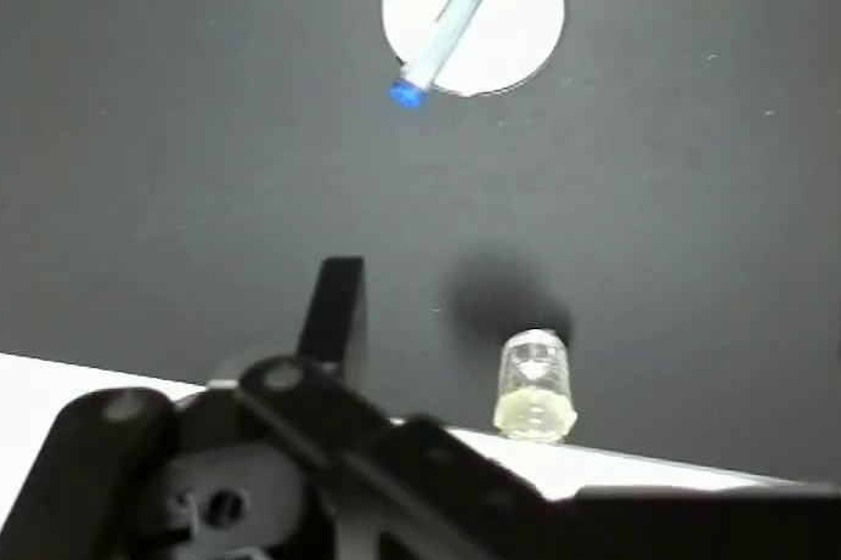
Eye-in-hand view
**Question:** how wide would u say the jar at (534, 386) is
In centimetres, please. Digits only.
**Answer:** 5.2

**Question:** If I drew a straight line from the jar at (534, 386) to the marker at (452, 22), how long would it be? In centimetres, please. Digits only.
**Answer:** 29.7

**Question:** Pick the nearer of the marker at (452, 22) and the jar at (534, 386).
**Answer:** marker

